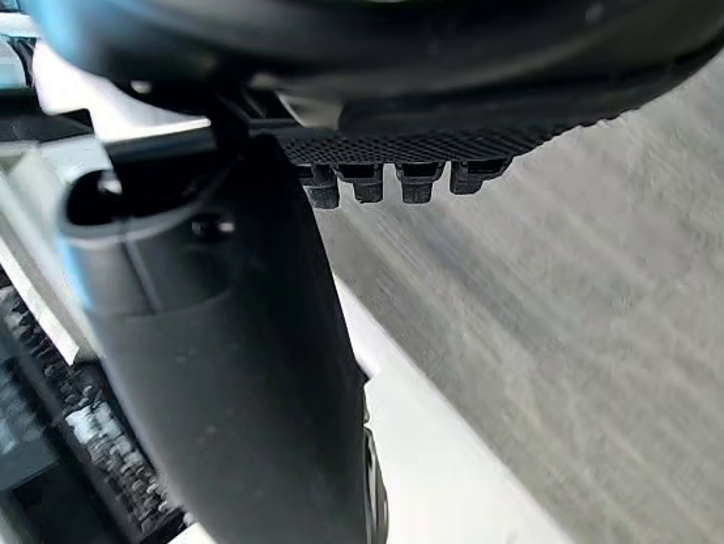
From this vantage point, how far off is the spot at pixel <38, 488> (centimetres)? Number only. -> 53.1
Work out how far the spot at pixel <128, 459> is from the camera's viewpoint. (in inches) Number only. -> 23.5
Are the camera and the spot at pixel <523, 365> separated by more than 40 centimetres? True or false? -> True.
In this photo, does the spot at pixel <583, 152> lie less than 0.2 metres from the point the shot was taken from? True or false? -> False.
